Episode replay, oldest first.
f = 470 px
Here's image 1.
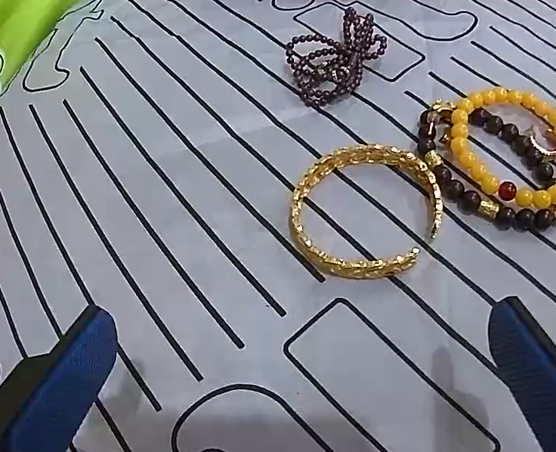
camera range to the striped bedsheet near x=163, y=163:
205 mm
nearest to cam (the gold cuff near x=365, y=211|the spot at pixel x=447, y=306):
the spot at pixel x=447, y=306
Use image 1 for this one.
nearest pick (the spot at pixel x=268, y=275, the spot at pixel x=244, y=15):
the spot at pixel x=268, y=275
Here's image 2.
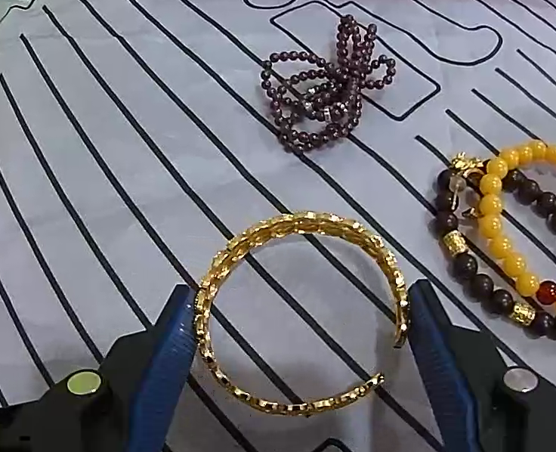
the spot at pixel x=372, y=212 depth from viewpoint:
149 mm
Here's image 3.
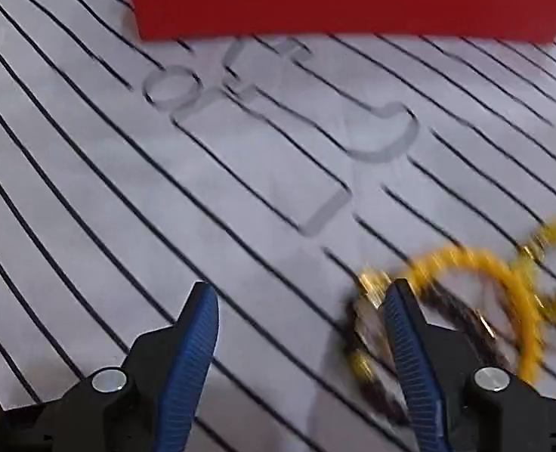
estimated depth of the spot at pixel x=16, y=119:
188 mm
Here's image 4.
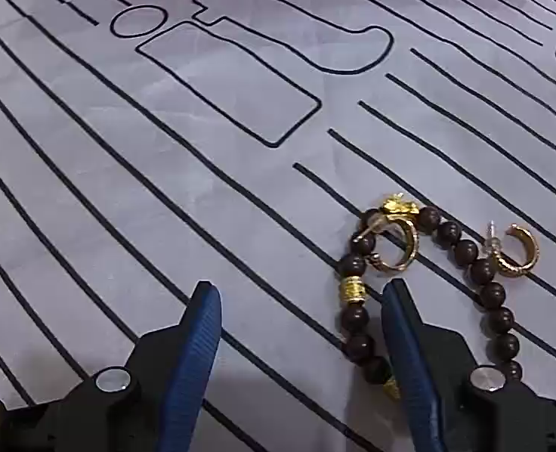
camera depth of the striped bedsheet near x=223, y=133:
157 mm
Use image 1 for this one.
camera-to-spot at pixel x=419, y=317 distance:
154 mm
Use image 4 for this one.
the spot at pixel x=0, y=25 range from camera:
184 mm
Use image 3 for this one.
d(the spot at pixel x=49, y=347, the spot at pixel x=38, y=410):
77 mm
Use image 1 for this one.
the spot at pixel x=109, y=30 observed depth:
264 mm
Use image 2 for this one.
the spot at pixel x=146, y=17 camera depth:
196 mm
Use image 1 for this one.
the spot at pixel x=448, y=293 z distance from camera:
157 mm
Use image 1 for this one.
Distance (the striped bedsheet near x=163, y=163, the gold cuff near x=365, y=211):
92 mm
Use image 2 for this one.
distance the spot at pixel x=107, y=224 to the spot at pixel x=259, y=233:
53 mm
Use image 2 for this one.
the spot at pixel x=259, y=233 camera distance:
138 mm
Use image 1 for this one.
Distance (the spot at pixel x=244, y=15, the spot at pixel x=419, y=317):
198 mm
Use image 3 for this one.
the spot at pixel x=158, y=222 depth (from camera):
170 mm
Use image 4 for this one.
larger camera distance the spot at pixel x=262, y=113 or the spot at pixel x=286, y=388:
the spot at pixel x=262, y=113
